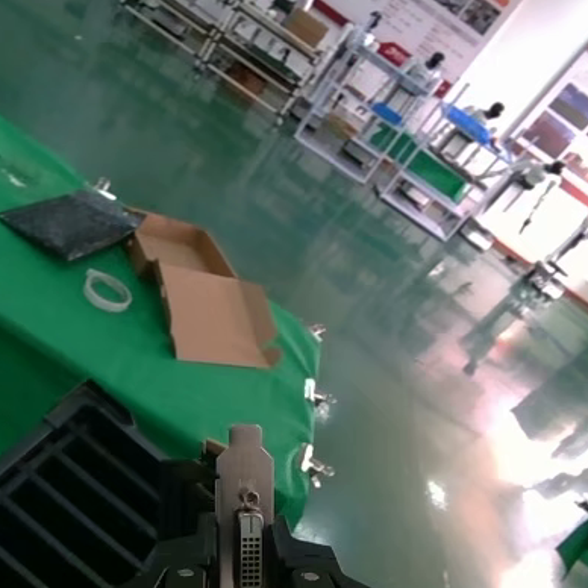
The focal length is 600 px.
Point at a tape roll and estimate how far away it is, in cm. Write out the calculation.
Position in the image: (94, 278)
Edges: (85, 282), (130, 304)
Size in the image = √((130 - 85)² + (304 - 282)²) = 50 px
Actual size ≈ 9.1 cm
Distance from the camera = focal length · actual size / size in the image = 600 · 9.1 / 50 = 109.2 cm
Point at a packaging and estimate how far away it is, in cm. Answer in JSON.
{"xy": [218, 312], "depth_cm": 119.4}
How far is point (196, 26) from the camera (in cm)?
590.9
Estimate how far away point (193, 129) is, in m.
4.749
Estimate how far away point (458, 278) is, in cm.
557.9
